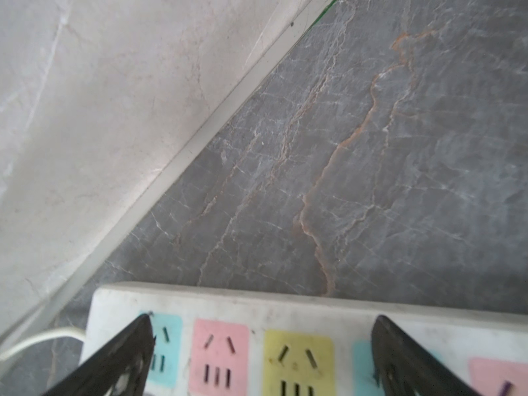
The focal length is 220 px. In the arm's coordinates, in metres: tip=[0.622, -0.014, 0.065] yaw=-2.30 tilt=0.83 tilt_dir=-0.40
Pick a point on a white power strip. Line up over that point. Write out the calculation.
White power strip: pixel (241, 343)
Where the gripper would land: (280, 316)
Offset right in the picture ≈ -0.022 m
Offset up in the picture ≈ -0.013 m
Picture right, in the arm's axes = (cos(yaw), sin(yaw)) = (cos(-2.30), sin(-2.30)) = (-0.666, -0.746)
Picture up, in the arm's axes = (-sin(yaw), cos(yaw)) = (0.746, -0.666)
Move = offset right × picture right + offset up × picture up = -0.022 × (-0.666, -0.746) + (-0.013) × (0.746, -0.666) = (0.005, 0.025) m
Goal = tip + move = (0.622, -0.014) + (0.005, 0.025) = (0.627, 0.011) m
Length of the move = √(0.005² + 0.025²) = 0.025 m
Lined up before the move (within 0.02 m)? 0.025 ≥ 0.02, so no
